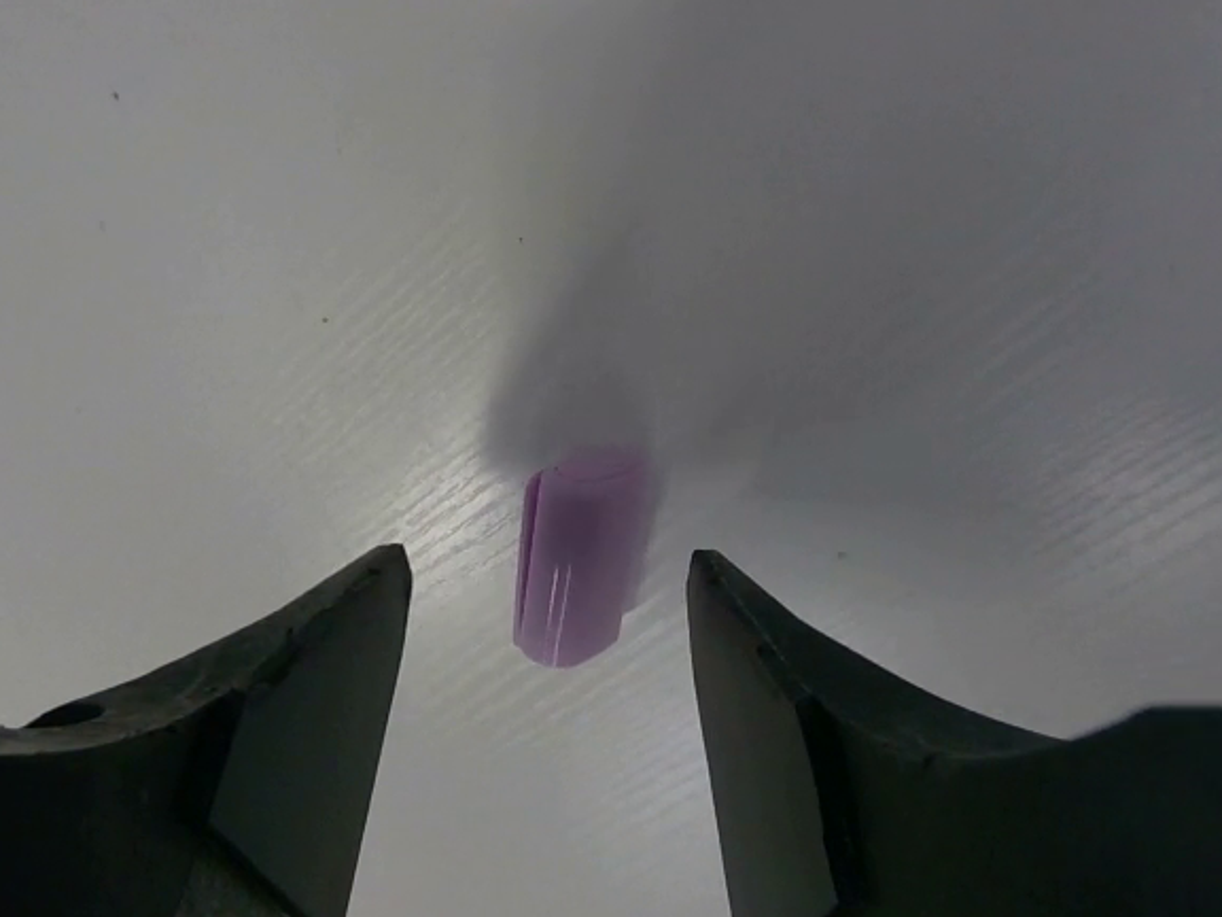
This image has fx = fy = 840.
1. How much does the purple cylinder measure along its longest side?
~0.05 metres
